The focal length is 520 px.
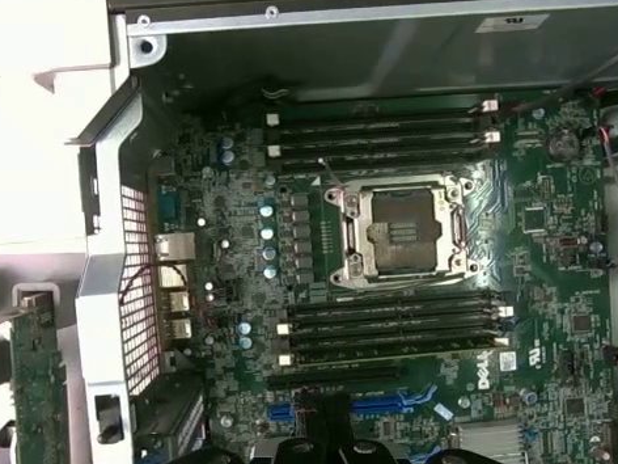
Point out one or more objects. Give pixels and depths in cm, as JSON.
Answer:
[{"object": "card", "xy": [39, 399], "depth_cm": 30.0}, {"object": "socket", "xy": [406, 230], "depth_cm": 34.9}]

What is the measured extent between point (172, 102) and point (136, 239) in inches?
3.00

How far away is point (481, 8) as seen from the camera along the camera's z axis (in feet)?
0.682

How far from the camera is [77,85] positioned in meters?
0.201

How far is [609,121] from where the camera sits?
375 millimetres

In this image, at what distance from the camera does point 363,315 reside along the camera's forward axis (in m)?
0.347

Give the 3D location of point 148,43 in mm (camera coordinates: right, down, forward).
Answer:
(-63, -73, 203)

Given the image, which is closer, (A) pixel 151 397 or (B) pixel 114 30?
(B) pixel 114 30

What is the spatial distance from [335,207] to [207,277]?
9.8cm

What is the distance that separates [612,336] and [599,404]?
0.048m

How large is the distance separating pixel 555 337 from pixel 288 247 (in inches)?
7.67

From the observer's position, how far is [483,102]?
0.342 metres

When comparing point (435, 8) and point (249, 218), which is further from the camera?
point (249, 218)

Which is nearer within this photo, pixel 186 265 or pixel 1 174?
pixel 186 265

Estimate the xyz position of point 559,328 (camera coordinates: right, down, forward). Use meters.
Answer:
(0.173, 0.067, 0.356)

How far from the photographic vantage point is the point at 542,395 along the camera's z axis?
1.163 feet

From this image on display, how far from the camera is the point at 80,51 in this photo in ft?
0.650

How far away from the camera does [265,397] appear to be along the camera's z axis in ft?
1.134
